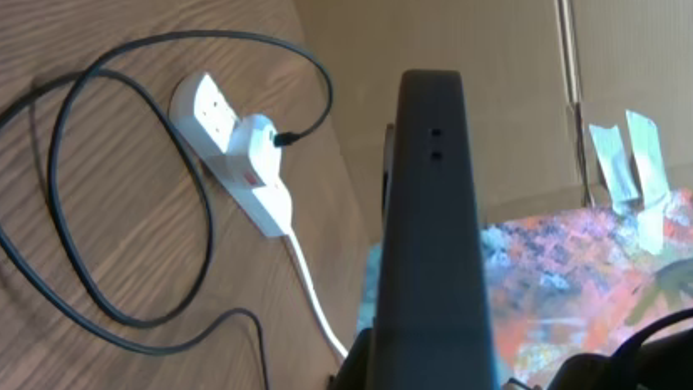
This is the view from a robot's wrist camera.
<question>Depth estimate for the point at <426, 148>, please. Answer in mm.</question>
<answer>Approx. 100mm</answer>
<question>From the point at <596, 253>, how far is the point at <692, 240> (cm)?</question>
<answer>Approx. 19.7cm</answer>
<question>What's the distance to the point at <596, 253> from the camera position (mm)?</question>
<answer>Approx. 1087mm</answer>
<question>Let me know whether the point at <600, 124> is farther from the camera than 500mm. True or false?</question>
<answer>True</answer>
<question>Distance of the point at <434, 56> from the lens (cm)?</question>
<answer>Approx. 92.1cm</answer>
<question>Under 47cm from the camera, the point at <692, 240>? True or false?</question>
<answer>False</answer>
